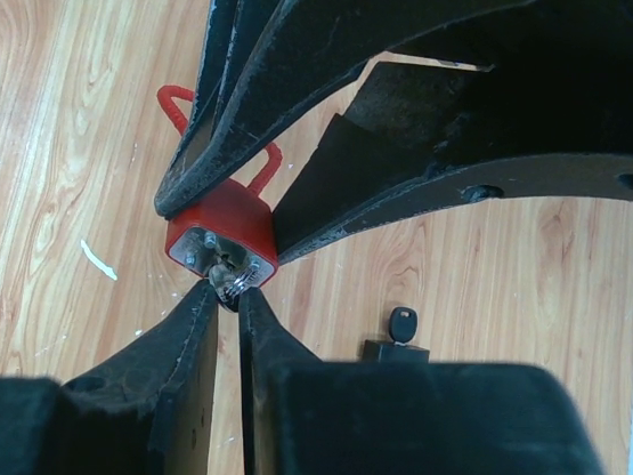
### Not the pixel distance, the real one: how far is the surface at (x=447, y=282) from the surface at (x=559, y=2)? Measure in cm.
About 39.7 cm.

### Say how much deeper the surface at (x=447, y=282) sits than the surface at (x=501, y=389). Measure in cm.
About 42.6 cm.

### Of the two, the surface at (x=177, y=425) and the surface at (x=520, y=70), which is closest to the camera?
The surface at (x=177, y=425).

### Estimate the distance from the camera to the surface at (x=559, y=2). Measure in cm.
About 8.1 cm.

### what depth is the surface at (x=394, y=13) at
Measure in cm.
About 7.4 cm.

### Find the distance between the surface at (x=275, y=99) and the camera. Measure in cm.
About 10.1 cm.

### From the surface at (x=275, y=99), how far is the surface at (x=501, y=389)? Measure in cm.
About 7.9 cm.

